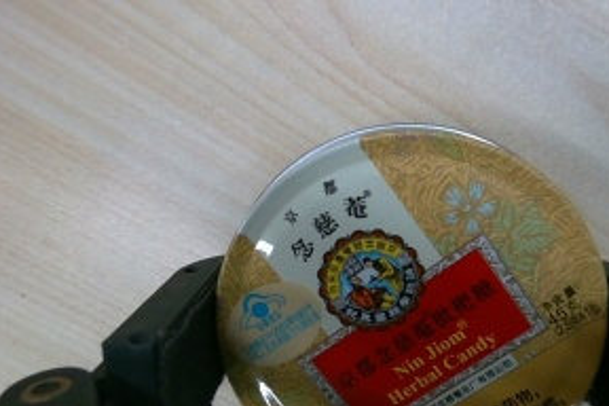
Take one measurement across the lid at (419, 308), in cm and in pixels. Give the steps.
Physical size ≈ 6.1 cm
Edges: (220, 308), (605, 308)
Size in pixels = 605 - 220 = 385 px
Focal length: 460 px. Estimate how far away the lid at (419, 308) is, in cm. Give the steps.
Depth = focal length · physical size / size in pixels = 460 · 6.1 / 385 = 7.3 cm
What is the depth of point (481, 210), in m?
0.068
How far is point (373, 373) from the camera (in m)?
0.073
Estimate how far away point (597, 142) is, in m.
0.104
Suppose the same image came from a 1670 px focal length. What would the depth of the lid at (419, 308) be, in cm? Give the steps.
Depth = focal length · physical size / size in pixels = 1670 · 6.1 / 385 = 26.5 cm
